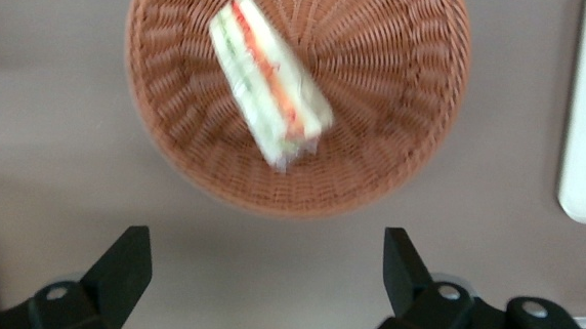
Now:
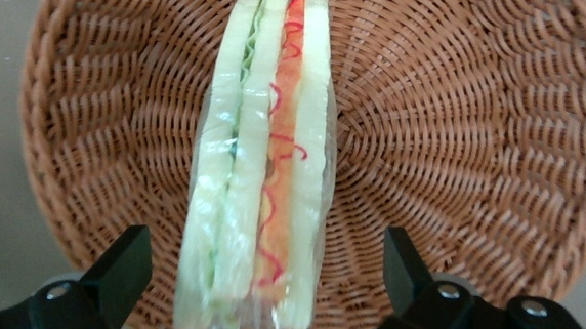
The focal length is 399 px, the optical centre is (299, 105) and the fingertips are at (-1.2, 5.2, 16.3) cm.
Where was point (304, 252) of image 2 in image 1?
[300, 103]
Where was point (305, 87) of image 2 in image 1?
[260, 39]
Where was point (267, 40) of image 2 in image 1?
[233, 32]
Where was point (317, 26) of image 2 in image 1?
[249, 8]
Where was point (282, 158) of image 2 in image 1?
[269, 75]
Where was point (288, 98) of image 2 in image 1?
[256, 49]
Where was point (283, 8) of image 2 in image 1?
[230, 12]
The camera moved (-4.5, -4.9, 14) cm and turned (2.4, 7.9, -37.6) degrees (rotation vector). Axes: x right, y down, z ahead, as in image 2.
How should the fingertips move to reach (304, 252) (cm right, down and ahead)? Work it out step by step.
In image 1: (300, 103)
Lens distortion: small
With the camera's turn undone = (300, 103) rotated by (-2.4, -7.9, 37.6) degrees = (244, 102)
Parallax in y = 102 − 252 = -150 px
Pixels from centre = 102 − 105 = -3 px
Depth = (focal length × move down − pixels from centre × move ahead) ÷ parallax = (399 × (-4.9) − (-3) × 14) ÷ (-150) = (-1955.1 − (-42)) ÷ (-150) = -1913.1 ÷ (-150) = 12.8 cm
Right of the camera = (x − centre x) × depth ÷ focal length = (304 − 299) × 12.8 ÷ 399 = 0.2 cm
Down from the camera = (y − centre y) × depth ÷ focal length = (252 − 105) × 12.8 ÷ 399 = 4.7 cm
From the fingertips = (right, down, depth) − fingertips = (0.2, 4.7, 12.8) − (-1.2, 5.2, 16.3) = (1.4, -0.5, -3.5) cm
Between the fingers? maybe
